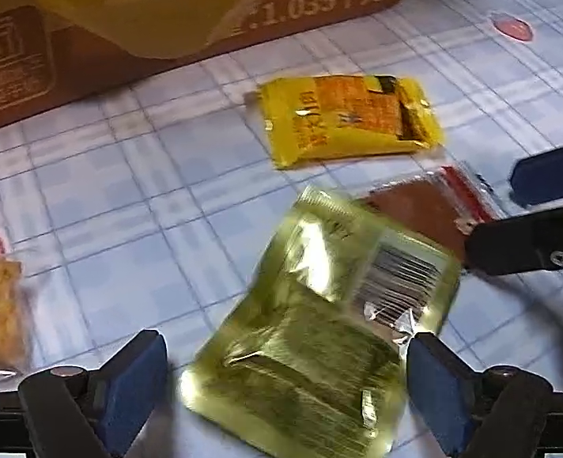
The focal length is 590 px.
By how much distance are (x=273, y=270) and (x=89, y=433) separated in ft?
0.35

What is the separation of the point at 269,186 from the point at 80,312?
0.266 feet

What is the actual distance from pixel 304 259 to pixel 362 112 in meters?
0.07

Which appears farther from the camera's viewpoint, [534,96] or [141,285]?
[534,96]

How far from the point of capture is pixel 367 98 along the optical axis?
23.0 centimetres

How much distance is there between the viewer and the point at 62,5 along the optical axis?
0.596ft

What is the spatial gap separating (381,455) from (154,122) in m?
0.15

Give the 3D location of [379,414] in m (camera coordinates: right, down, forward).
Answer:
(0.027, 0.051, 0.156)

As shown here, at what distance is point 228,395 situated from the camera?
15.4 centimetres

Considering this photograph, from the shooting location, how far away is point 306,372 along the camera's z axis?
160mm

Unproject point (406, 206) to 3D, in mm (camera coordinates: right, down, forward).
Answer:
(45, -8, 208)

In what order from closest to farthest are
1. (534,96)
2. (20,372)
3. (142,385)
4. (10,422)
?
1. (10,422)
2. (142,385)
3. (20,372)
4. (534,96)

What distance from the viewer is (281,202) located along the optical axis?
0.21m

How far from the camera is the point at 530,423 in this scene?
0.268ft

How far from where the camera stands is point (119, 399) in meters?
0.11

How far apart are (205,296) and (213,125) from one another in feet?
0.27

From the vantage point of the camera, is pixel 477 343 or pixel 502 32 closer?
pixel 477 343

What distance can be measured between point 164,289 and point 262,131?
82mm

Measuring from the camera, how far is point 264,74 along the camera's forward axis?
0.26 metres

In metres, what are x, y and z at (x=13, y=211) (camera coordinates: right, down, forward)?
(-0.096, -0.005, 0.197)

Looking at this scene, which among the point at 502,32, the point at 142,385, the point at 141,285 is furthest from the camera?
the point at 502,32

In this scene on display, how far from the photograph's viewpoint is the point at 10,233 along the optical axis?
191 mm

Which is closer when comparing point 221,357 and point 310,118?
point 221,357
